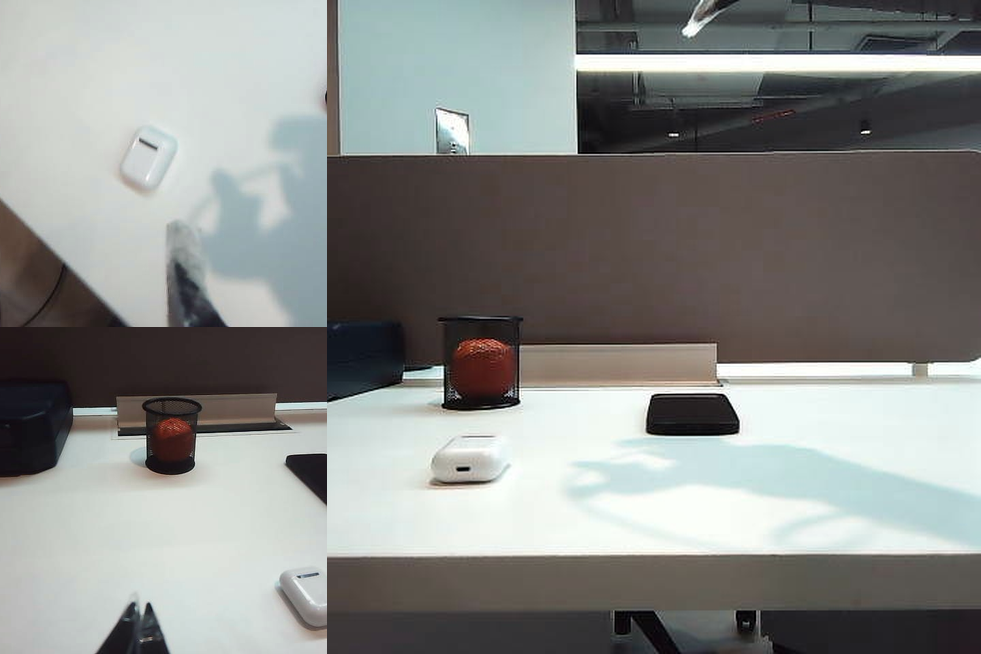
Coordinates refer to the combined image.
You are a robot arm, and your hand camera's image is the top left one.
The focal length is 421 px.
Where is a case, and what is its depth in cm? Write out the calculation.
Location: (148, 158)
Opposite edges: (135, 185), (161, 131)
Size in pixels = sqrt((161 - 135)^2 + (185 - 131)^2) = 60 px
Actual size: about 5.8 cm
Depth = focal length * actual size / size in pixels = 421 * 5.8 / 60 = 40.7 cm
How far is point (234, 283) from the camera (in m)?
0.359
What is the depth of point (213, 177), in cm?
39.2
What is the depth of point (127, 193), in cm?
42.6
